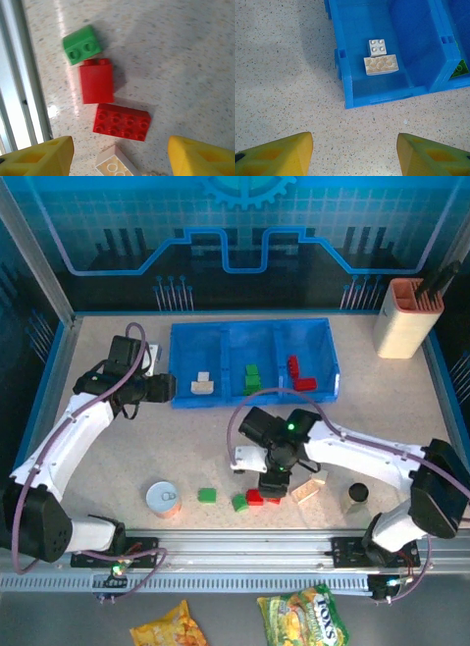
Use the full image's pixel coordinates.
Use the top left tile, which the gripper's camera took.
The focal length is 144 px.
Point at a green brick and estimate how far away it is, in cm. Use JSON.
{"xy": [81, 45], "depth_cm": 13.3}
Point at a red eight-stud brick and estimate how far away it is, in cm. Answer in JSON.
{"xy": [121, 121], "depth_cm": 16.4}
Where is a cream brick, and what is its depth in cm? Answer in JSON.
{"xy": [115, 166], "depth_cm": 17.9}
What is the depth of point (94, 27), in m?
0.155
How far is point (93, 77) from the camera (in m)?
0.139
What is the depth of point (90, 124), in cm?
18.6
